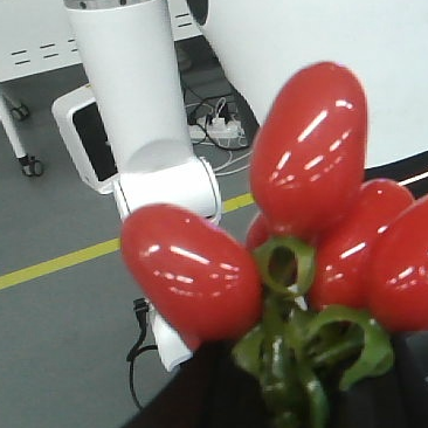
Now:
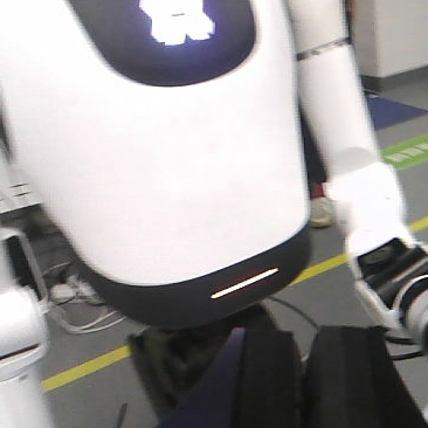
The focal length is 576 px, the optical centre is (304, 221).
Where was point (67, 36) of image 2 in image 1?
out of view
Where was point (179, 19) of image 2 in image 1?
out of view
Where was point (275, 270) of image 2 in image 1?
out of view
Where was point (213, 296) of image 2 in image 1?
[399, 183]
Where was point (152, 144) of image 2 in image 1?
[359, 15]
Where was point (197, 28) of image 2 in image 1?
out of view
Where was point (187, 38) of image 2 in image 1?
out of view
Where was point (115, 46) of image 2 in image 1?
out of view
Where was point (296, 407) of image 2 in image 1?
on the gripper
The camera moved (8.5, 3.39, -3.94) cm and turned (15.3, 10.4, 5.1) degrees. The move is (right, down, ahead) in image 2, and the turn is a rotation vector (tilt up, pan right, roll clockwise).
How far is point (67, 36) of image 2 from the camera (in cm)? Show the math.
In image 1: out of view, so can't triangulate
Depth by eye ≈ 47.4 cm
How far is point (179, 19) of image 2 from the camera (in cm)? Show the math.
In image 1: out of view, so can't triangulate
Depth by eye ≈ 51.5 cm
